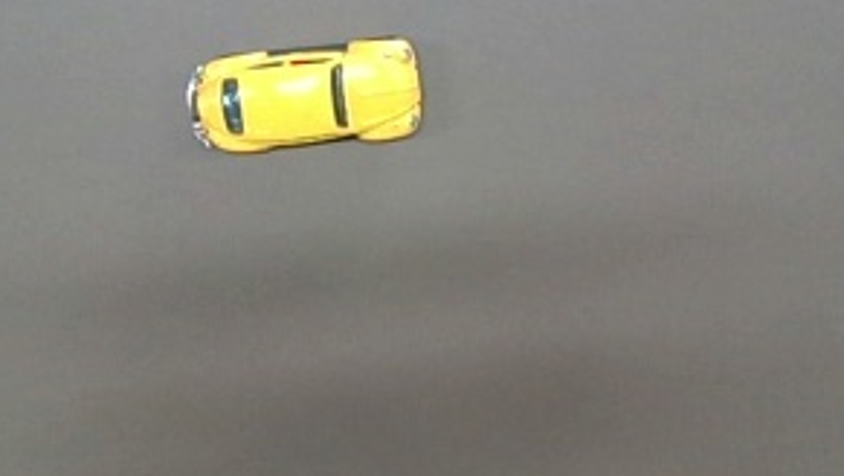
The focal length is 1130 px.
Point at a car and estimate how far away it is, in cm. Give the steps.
Location: (355, 91)
Endpoints: (190, 106), (419, 86)
Apparent size = √((419 - 190)² + (106 - 86)²) = 230 px
Physical size ≈ 10.8 cm
Distance from the camera = focal length · physical size / apparent size = 1130 · 10.8 / 230 = 53.1 cm
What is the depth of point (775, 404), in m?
0.576
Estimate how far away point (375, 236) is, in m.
0.561
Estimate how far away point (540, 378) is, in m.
0.573
